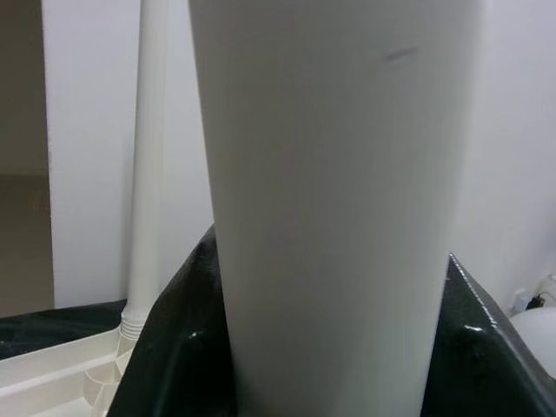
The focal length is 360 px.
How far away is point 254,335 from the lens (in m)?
0.056

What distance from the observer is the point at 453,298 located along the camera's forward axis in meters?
0.061

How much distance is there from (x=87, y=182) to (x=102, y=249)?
87mm

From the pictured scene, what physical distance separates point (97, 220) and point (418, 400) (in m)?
0.450

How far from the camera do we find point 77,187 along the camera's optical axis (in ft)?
1.363

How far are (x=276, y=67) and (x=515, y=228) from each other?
3.094ft

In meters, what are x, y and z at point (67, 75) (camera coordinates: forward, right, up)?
(0.384, -0.239, 0.143)

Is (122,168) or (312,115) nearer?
(312,115)

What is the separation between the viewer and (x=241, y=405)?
0.063 metres

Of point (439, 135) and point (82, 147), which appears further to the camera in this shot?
point (82, 147)

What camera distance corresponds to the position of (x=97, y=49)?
1.269 ft

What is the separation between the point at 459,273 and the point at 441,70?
0.037 meters

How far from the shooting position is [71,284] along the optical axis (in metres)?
0.433

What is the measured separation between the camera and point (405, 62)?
4.7cm

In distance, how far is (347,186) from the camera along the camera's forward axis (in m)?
0.052

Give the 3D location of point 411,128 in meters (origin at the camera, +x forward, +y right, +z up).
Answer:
(0.050, 0.018, 0.011)

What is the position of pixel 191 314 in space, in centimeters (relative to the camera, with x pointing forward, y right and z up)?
(5.7, -1.5, -1.8)

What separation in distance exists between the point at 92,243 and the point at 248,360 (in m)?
0.443

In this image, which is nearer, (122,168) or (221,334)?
(221,334)

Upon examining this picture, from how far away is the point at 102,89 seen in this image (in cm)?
40.0

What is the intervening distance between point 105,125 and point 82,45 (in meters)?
0.087
